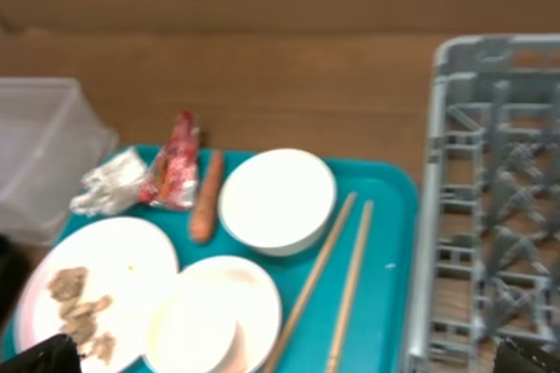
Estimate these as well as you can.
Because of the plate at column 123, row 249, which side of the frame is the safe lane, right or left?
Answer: right
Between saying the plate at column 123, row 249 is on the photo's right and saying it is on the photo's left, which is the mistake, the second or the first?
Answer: the first
